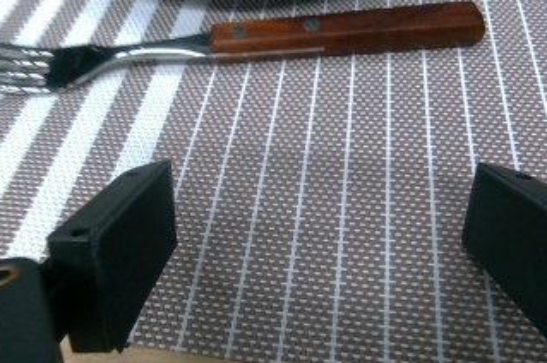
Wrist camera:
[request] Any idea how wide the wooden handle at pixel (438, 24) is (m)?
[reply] ~0.014 m.
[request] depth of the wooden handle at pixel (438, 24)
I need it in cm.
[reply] ~13.2 cm.
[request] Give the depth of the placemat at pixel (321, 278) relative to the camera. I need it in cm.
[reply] ~10.0 cm.
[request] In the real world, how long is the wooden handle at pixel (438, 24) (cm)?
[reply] ~9.8 cm.
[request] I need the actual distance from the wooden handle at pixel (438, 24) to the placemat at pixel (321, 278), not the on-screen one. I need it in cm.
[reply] ~9.7 cm.
